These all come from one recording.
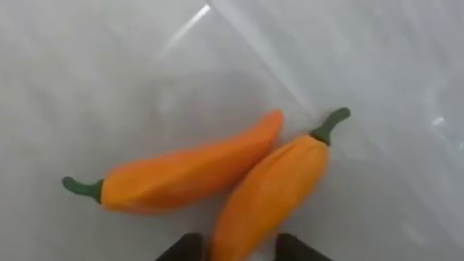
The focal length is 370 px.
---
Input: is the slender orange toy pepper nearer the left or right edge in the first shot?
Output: left
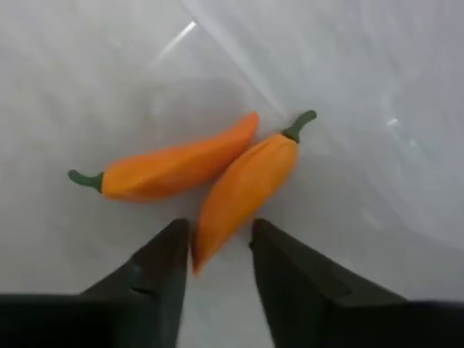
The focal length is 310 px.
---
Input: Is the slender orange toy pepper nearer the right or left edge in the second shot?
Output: left
